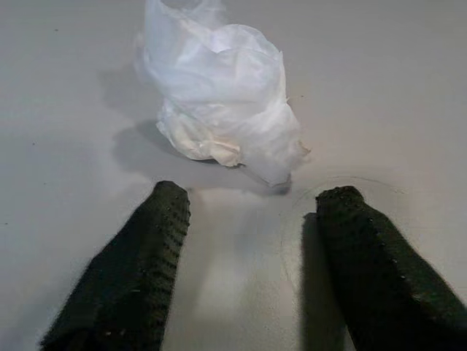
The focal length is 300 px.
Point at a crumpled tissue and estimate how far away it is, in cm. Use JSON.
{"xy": [220, 96], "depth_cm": 9.2}
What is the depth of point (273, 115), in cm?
9.6
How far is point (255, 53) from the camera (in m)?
0.09
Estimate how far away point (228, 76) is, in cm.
8.9
